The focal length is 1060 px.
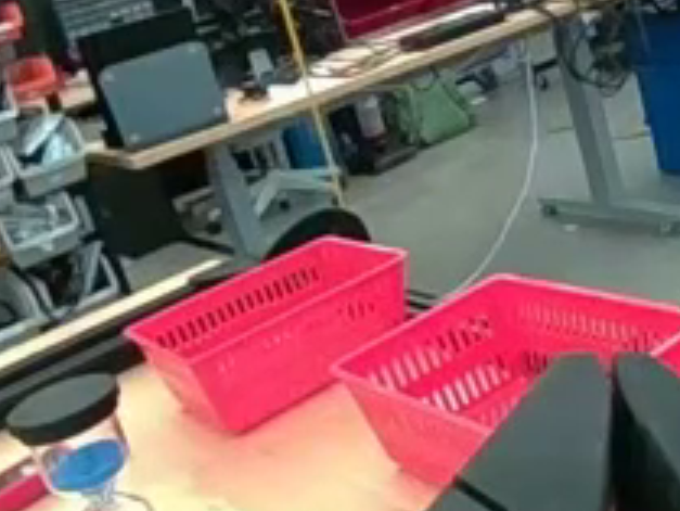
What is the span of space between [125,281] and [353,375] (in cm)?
199.8

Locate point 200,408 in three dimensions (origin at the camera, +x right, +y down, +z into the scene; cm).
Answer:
(-7.8, 8.8, 63.6)

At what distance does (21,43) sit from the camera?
90.94 inches

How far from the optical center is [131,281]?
2608mm

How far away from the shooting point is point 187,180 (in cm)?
287.4

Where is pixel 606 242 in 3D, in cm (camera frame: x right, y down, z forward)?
(76.7, -3.7, 294.2)

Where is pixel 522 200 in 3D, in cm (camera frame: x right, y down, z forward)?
(61.3, -18.4, 345.9)

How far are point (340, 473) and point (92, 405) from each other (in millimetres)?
135

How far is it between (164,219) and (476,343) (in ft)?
7.236

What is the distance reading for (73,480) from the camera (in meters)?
0.456

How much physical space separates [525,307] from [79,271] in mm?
1912

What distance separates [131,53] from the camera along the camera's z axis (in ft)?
7.218

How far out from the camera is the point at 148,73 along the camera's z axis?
7.211ft

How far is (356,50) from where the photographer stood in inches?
106.46

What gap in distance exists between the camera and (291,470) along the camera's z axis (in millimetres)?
551

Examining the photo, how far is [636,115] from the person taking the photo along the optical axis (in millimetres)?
3810

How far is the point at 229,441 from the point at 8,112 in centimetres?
173.9
